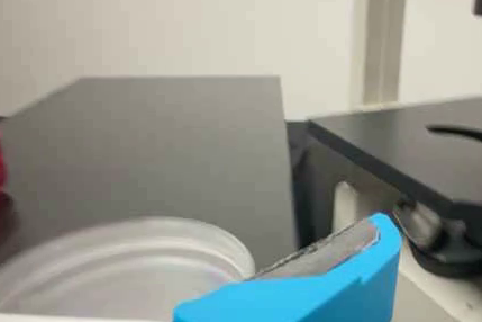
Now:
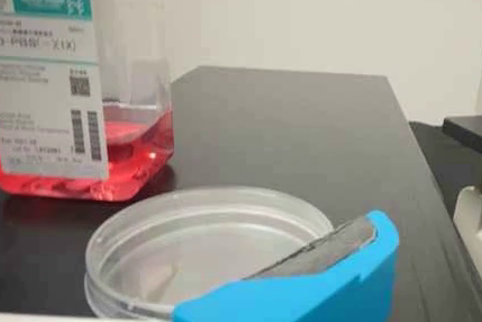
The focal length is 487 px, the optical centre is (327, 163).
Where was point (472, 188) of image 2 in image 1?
[345, 184]
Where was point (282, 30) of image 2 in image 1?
[183, 33]
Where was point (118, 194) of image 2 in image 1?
out of view
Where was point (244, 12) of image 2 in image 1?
[140, 17]
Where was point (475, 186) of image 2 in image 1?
[347, 182]
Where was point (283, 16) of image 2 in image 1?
[183, 18]
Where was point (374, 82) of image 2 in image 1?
[265, 83]
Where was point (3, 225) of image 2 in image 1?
out of view
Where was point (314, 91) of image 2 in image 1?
[197, 98]
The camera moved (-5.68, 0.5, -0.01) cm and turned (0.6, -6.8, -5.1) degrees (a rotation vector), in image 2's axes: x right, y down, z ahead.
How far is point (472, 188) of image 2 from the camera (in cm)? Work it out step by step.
Same point in image 1: (345, 184)
Lens distortion: small
Corrected for the turn = (345, 184) rotated by (-0.6, 6.8, 5.1) degrees = (401, 194)
Shift in x = 401 - 472 = -71 px
Pixels from centre = 401 - 327 = 74 px
Depth = (focal length * move right - pixels from centre * move ahead) / shift = (487 * (-5.68) - 74 * (-0.01)) / (-71) = (-2766.16 - (-0.74)) / (-71) = -2765.42 / (-71) = 38.9 cm
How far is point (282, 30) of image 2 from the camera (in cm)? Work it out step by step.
Same point in image 1: (183, 33)
Lens distortion: small
Corrected for the turn = (183, 33) rotated by (-0.6, 6.8, 5.1) degrees = (256, 32)
Shift in x = 256 - 282 = -26 px
Pixels from centre = 256 - 327 = -71 px
Depth = (focal length * move right - pixels from centre * move ahead) / shift = (487 * (-5.68) - (-71) * (-0.01)) / (-26) = (-2766.16 - 0.71) / (-26) = -2766.87 / (-26) = 106.4 cm
